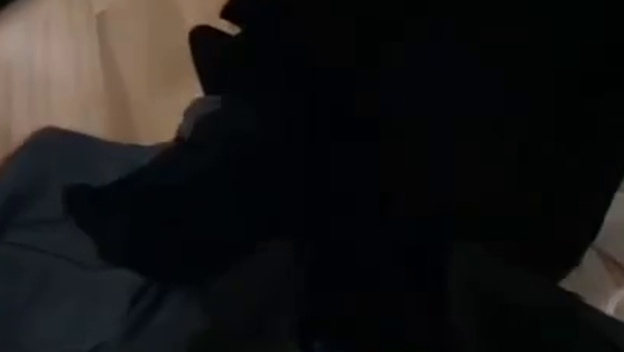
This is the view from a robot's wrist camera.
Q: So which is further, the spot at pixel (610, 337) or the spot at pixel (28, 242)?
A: the spot at pixel (28, 242)
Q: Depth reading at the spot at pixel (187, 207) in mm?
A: around 279 millimetres
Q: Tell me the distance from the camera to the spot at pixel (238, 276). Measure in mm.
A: around 86 millimetres
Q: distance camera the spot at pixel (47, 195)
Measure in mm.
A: around 334 millimetres
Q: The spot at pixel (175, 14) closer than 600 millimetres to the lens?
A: yes
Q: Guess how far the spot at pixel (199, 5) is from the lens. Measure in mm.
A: around 467 millimetres
